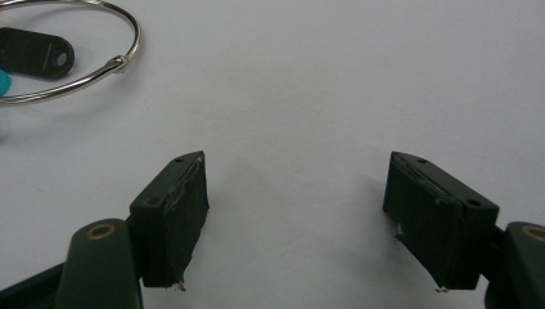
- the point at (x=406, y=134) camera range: 12.1 centimeters.
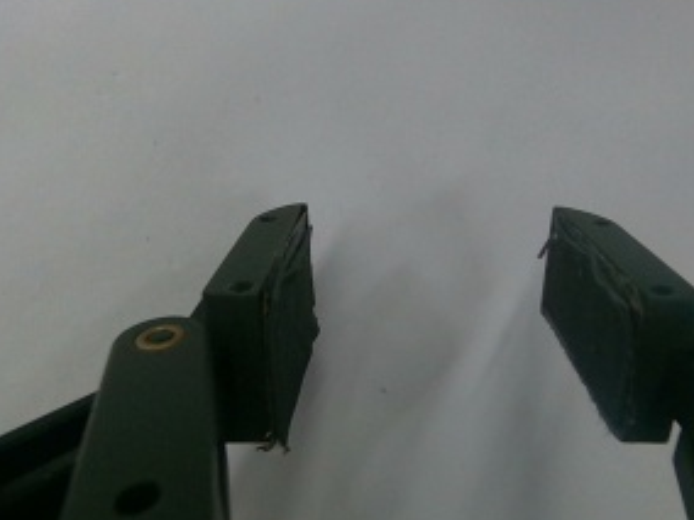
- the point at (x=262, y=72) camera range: 13.5 centimeters.
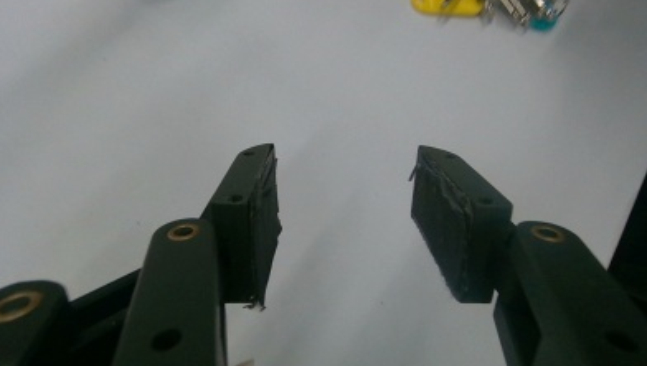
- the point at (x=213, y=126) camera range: 18.6 centimeters.
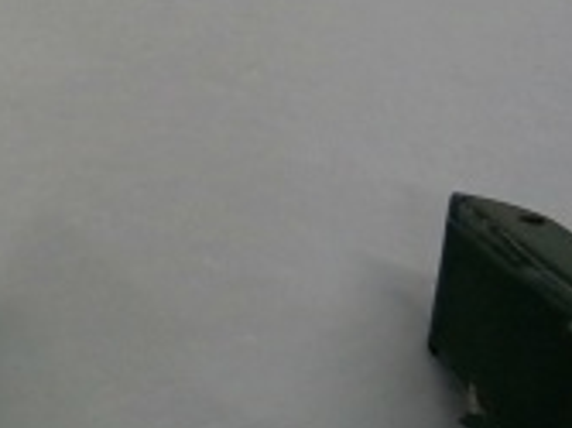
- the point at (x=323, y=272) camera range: 11.4 centimeters.
